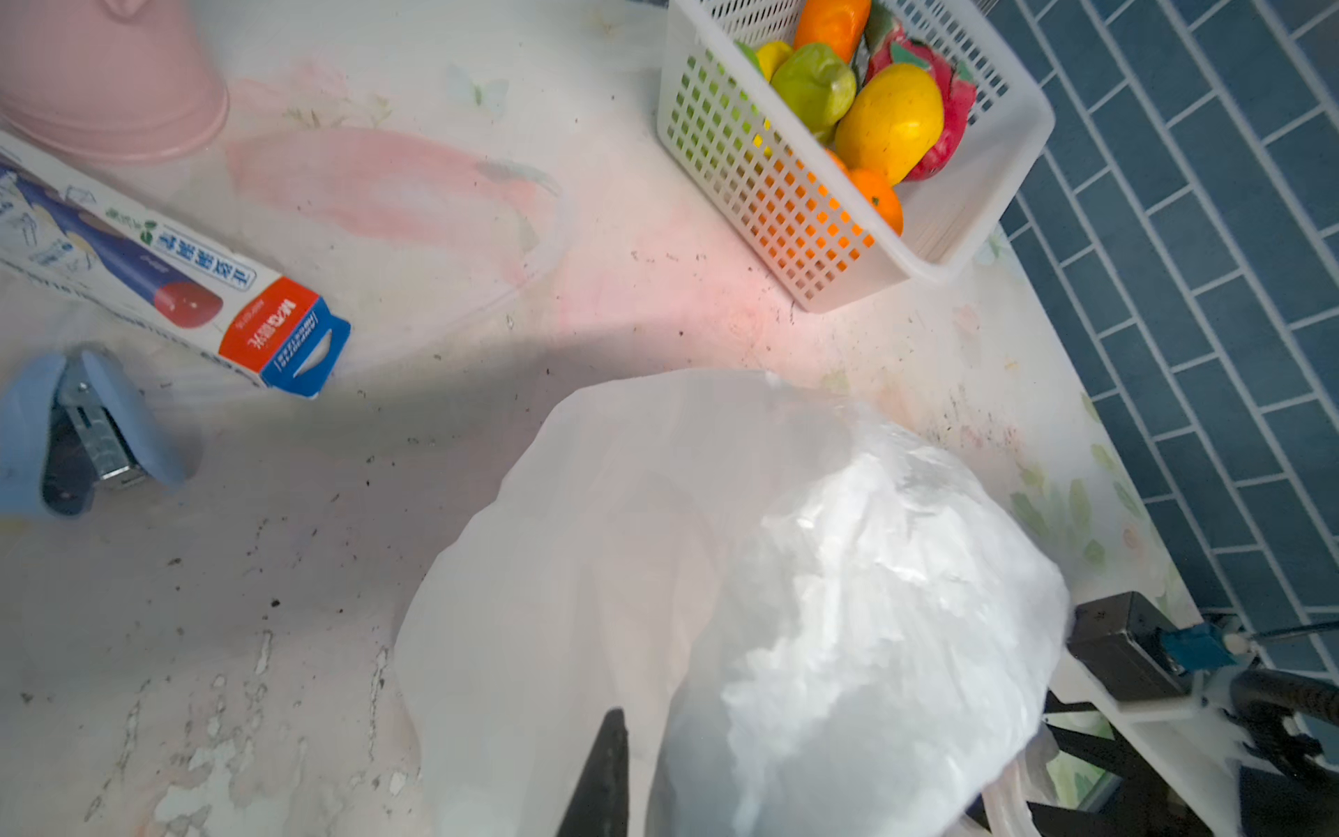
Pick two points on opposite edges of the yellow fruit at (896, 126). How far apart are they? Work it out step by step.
Real span ~ 6.7 cm
Edge pixels: (859, 92), (924, 153)
Span in the image = sqrt((924 - 859)**2 + (153 - 92)**2) = 89 px
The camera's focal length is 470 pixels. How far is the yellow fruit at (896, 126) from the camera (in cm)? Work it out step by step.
Distance = focal length * real span / span in the image = 470 * 6.7 / 89 = 35.4 cm
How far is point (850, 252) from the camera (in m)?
0.310
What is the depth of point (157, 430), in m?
0.205
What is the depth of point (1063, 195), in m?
0.557
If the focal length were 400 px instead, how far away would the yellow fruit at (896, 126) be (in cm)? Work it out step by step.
Distance = focal length * real span / span in the image = 400 * 6.7 / 89 = 30.1 cm
